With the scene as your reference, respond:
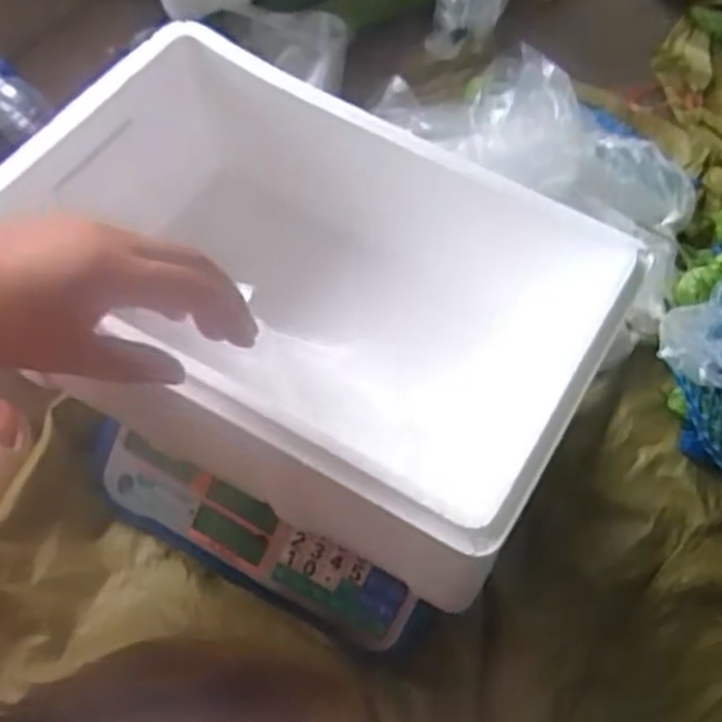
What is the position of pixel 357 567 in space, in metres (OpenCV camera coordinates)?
(0.002, 0.163, 0.636)

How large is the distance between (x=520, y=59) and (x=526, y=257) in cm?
29.1

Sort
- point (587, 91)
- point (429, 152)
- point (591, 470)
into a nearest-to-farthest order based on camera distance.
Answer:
point (429, 152) → point (591, 470) → point (587, 91)

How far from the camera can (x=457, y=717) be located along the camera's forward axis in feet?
2.004

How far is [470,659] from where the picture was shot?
2.054 ft

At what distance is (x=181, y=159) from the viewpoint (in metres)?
0.671

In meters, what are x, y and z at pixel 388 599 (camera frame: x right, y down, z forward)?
(0.025, 0.187, 0.628)

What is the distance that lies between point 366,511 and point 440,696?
0.181 meters

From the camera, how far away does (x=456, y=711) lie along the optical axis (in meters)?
0.613

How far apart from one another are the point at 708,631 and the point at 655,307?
30.1 centimetres

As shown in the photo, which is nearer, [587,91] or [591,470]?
[591,470]

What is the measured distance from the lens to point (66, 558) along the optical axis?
2.276 ft

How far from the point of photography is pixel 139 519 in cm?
71.3

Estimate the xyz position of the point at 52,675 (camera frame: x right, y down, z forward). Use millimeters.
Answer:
(-218, 231, 622)

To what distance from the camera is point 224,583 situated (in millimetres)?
685

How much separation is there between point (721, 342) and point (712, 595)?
230mm

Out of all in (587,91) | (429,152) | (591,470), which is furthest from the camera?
(587,91)

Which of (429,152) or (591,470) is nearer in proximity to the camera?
(429,152)

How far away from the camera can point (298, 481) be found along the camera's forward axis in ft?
1.893

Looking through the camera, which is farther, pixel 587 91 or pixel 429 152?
pixel 587 91

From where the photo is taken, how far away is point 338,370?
1.944ft

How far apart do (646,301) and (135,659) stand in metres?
0.534

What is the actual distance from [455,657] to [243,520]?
0.202m
